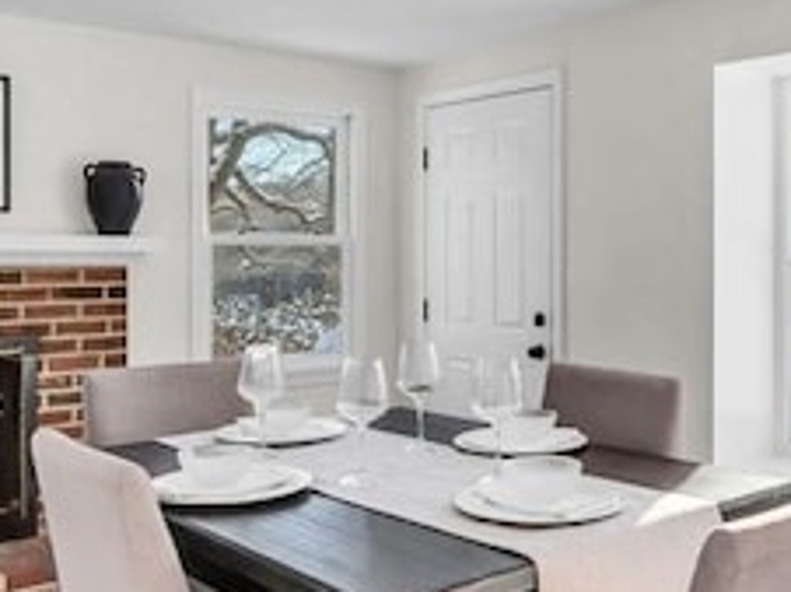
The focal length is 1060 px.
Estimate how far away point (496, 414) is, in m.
2.31
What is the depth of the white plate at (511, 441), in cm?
233.6
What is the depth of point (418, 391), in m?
2.29
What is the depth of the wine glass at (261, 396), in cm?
227.9
